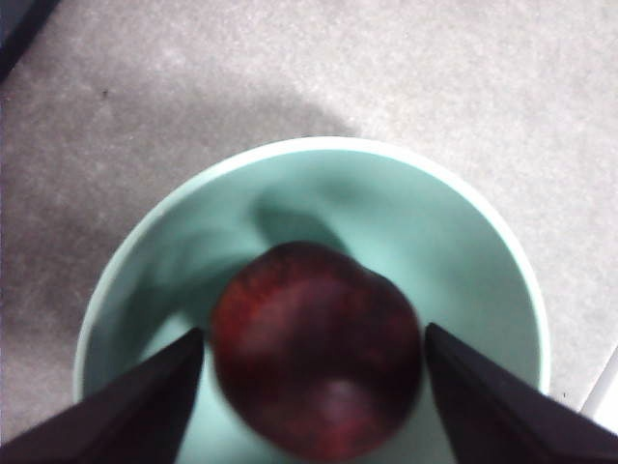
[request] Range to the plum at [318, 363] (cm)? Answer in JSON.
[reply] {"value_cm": 9.5}
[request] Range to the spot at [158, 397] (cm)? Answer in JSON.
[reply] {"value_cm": 9.3}
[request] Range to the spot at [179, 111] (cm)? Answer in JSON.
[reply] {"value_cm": 15.5}
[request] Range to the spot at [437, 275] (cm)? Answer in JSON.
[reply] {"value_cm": 14.5}
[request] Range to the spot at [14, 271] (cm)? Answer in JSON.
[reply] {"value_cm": 14.9}
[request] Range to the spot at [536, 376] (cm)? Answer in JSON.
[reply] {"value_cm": 12.1}
